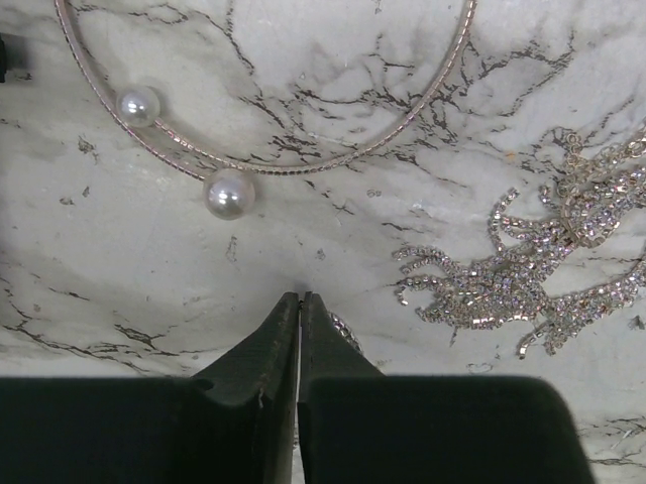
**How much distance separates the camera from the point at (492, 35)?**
Approx. 120 millimetres.

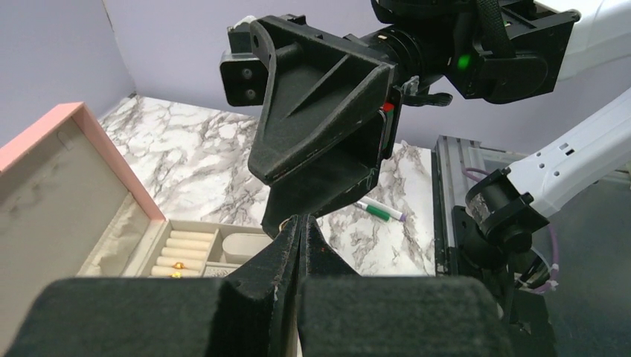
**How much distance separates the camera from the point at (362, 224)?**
Approx. 530 millimetres.

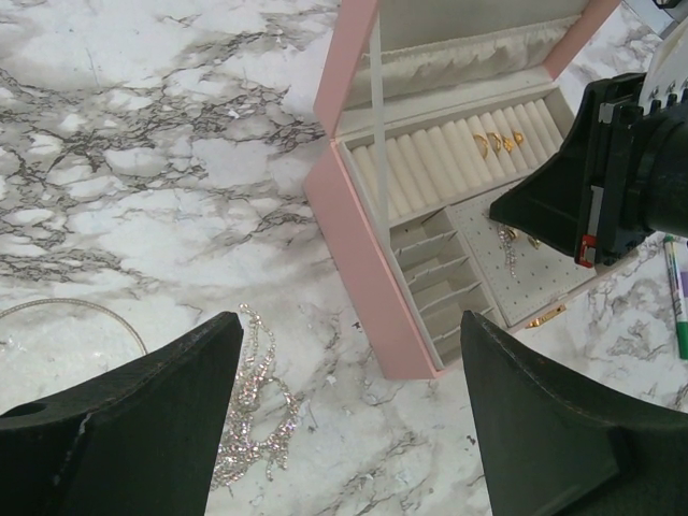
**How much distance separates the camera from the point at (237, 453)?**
Approx. 319 millimetres.

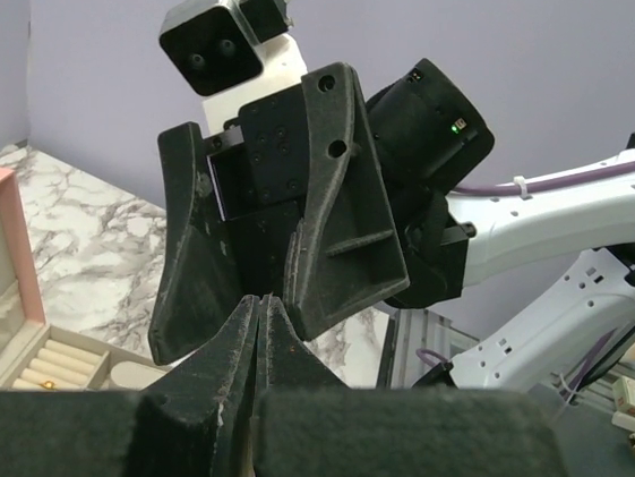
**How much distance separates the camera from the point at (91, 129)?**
Approx. 841 millimetres.

